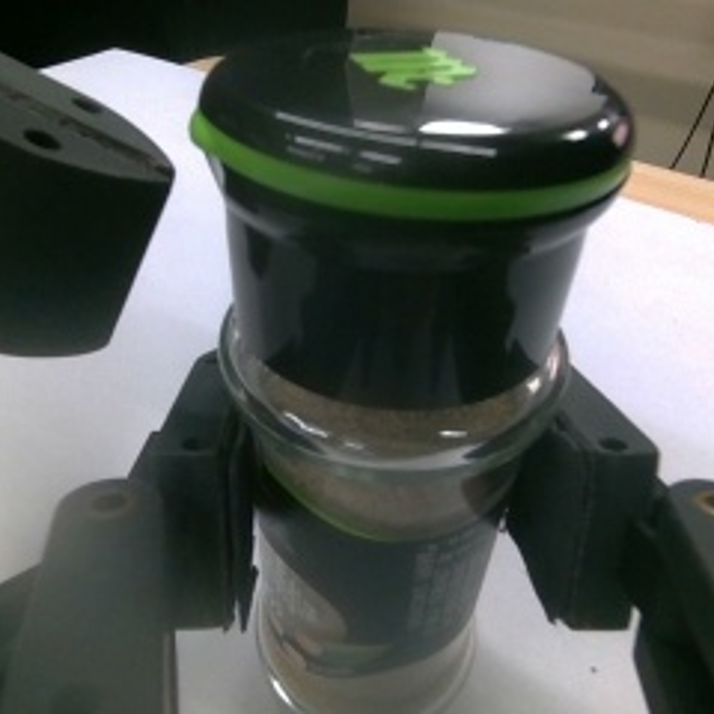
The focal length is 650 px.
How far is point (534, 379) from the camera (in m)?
0.063
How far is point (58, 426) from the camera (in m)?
0.174
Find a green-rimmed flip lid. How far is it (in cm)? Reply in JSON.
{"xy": [403, 126], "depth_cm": 4.3}
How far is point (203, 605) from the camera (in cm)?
7.0
